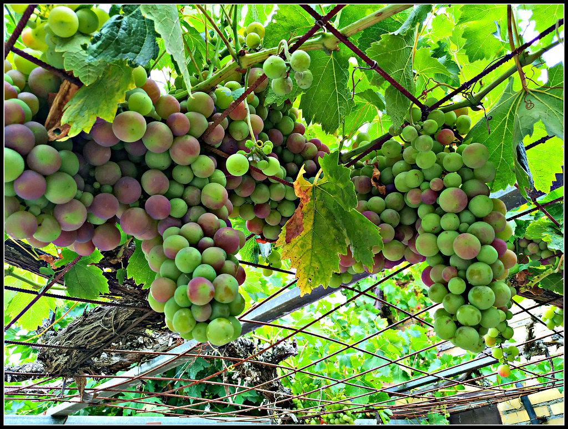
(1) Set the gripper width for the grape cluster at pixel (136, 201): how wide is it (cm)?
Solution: around 12.0 cm
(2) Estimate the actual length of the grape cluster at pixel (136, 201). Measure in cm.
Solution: around 18.5 cm
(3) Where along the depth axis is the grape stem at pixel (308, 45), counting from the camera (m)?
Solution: around 0.349 m
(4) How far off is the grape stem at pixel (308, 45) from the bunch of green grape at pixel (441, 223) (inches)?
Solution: around 6.0 in
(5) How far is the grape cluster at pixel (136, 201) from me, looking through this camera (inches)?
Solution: around 12.9 in
